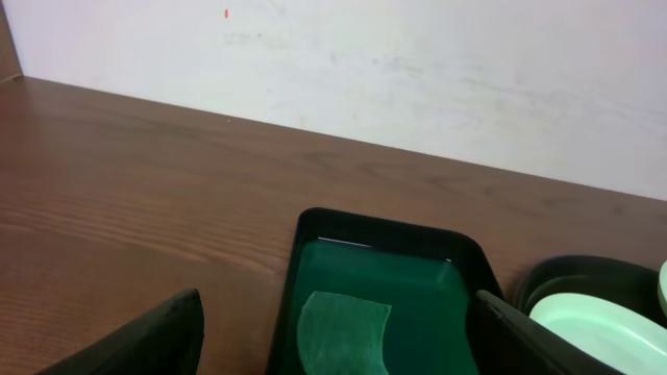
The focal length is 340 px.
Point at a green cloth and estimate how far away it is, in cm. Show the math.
Location: (344, 319)
Opposite edges: (297, 332), (382, 336)
Apparent span = √((382 − 297)² + (336 − 332)²) = 85 px
Physical span ≈ 6.2 cm
Distance = focal length × physical span / apparent span = 340 × 6.2 / 85 = 24.8 cm
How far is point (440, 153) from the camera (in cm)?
59.8
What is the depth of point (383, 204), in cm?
44.1
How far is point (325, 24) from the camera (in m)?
0.493
